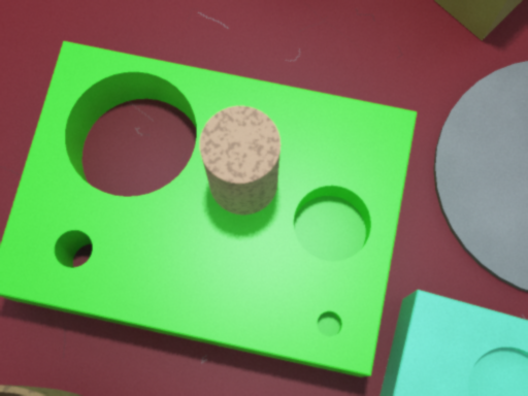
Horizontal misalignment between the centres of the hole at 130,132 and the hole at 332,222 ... 9 cm
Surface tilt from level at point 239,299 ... 0 deg
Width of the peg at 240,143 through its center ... 3 cm
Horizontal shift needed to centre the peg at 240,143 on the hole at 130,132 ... 5 cm
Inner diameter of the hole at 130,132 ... 5 cm
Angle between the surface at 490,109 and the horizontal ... 0 deg
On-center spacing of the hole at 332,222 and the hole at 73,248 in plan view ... 10 cm
